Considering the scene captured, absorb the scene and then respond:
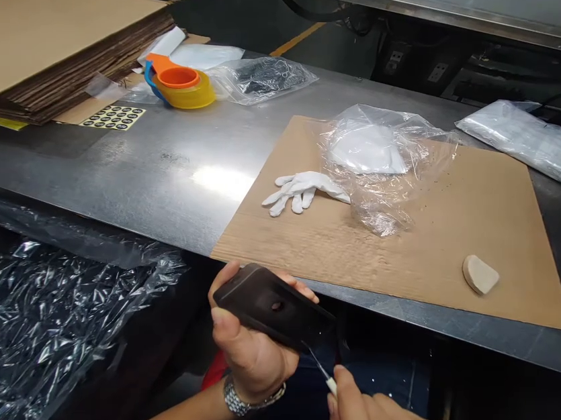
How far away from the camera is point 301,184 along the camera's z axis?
1.196 ft

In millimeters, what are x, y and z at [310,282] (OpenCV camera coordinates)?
(45, 141, 309)

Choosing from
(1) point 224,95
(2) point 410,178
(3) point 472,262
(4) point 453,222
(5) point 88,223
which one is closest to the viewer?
(3) point 472,262

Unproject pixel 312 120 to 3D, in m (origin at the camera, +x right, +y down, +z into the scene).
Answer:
(0.073, -0.263, 0.465)

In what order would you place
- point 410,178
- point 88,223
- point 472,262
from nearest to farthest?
1. point 472,262
2. point 410,178
3. point 88,223

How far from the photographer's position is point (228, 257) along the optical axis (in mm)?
332

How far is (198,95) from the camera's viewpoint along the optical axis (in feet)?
1.630

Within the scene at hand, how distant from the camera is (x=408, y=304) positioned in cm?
28.2

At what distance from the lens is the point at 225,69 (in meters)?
0.498

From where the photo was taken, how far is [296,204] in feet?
1.195

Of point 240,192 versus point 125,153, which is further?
point 125,153

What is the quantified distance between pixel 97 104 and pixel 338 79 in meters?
0.563

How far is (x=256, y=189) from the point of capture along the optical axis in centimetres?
38.8

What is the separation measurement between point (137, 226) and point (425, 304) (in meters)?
0.465

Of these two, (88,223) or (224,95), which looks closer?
(88,223)

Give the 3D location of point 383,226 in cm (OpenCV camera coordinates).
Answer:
(17.2, 3.8, 33.2)

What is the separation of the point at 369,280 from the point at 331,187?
0.203m

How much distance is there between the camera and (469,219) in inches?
13.23

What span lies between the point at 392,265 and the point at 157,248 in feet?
1.282

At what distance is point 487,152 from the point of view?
1.348 feet

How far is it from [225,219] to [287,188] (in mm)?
123

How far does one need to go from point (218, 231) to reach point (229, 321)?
219mm

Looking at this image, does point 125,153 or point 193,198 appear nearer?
point 193,198
